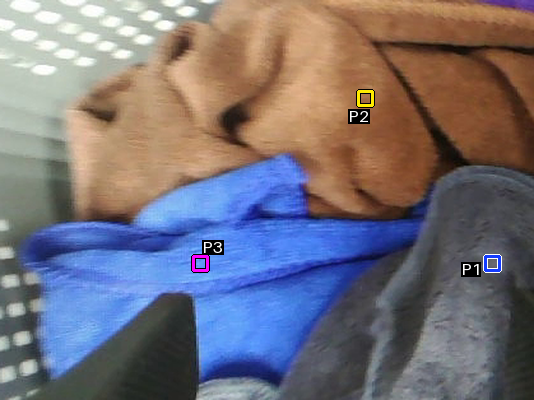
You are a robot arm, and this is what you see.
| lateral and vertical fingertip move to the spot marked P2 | 0.6 cm right; 2.7 cm up. |
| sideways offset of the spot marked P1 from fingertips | 4.7 cm right. |
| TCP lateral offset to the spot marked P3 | 4.4 cm left. |
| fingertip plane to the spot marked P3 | 6.8 cm. |
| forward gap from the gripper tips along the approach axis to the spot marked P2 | 7.8 cm. |
